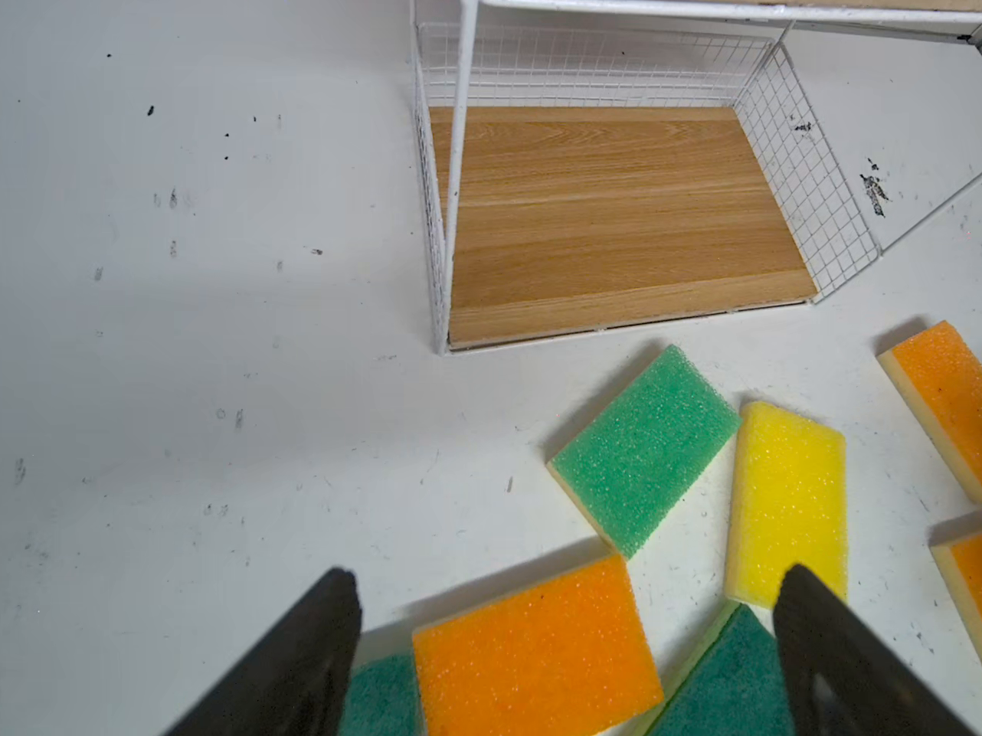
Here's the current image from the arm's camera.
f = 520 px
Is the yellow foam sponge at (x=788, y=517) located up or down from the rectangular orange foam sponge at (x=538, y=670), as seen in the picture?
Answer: up
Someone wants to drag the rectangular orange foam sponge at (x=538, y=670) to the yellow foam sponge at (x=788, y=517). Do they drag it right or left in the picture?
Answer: right
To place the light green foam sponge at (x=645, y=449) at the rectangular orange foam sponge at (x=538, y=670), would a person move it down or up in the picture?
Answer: down
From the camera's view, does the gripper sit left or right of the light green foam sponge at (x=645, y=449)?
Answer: left
